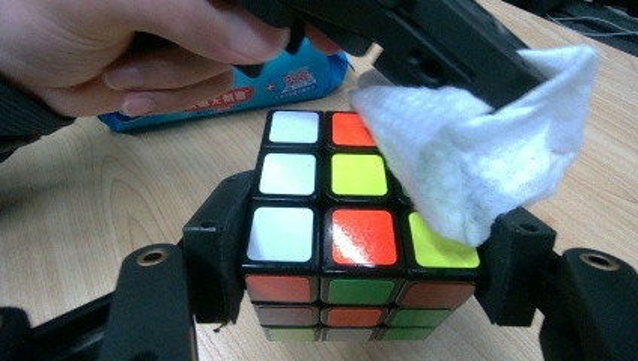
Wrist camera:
nearest to cam (point <173, 65>|the white wipe seen at <467, 161>): white wipe seen at <467, 161>
estimated depth of point <131, 155> (centimeters): 25
3D distance between the white wipe seen at <467, 161> and point <173, 65> (centimeters): 10
point <100, 54> → point <97, 307> length (centimeters): 8
distance from camera to point <38, 242> (centimeters): 20
lens-to-point <97, 307> distance (centimeters): 6
range to point <100, 54> (centimeters): 11
